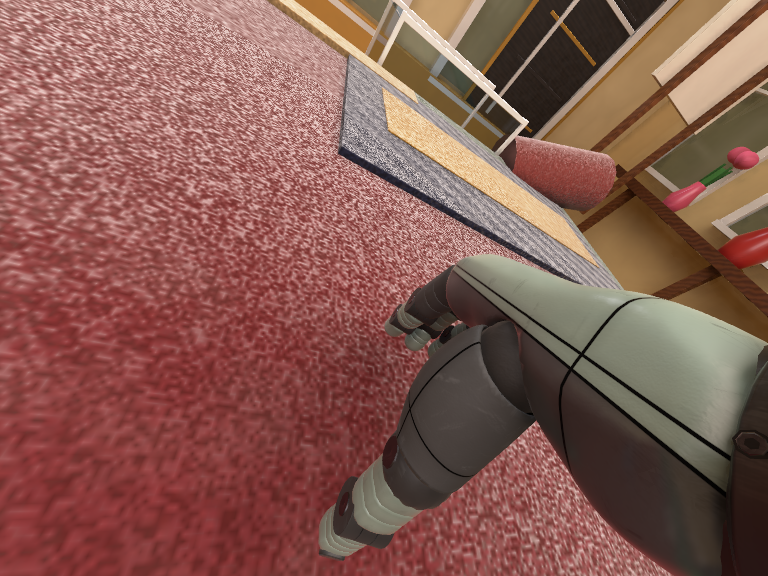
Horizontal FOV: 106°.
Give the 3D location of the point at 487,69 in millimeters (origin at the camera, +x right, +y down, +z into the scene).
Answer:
(829, -1751, 2320)

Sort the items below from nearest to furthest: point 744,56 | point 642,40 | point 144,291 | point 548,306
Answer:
point 548,306 → point 144,291 → point 744,56 → point 642,40

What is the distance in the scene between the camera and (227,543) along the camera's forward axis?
15.3 centimetres

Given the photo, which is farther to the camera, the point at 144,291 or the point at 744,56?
the point at 744,56

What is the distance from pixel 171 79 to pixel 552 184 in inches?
51.99

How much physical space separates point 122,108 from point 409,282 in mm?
347

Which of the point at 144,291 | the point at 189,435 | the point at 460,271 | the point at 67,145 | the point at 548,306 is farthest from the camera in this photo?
the point at 67,145

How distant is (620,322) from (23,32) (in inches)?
19.81

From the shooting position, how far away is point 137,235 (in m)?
0.22

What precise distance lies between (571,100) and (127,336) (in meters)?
3.39

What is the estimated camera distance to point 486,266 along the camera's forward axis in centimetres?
12.1

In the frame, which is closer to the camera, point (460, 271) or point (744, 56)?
point (460, 271)

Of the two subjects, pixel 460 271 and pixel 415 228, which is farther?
pixel 415 228

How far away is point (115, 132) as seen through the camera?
26.2 centimetres

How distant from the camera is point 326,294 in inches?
11.35

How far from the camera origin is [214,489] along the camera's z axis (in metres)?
0.16

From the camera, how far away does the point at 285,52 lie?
604 millimetres

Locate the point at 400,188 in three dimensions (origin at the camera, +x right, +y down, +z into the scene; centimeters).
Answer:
(3.0, -18.1, 52.8)

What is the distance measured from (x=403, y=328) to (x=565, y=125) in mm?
3508

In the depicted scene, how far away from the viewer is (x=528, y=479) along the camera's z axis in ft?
0.96

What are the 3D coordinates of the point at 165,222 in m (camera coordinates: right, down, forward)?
(-0.180, -0.054, 0.238)

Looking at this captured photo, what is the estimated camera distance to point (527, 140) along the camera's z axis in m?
1.20

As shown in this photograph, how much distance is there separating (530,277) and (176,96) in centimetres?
43.5
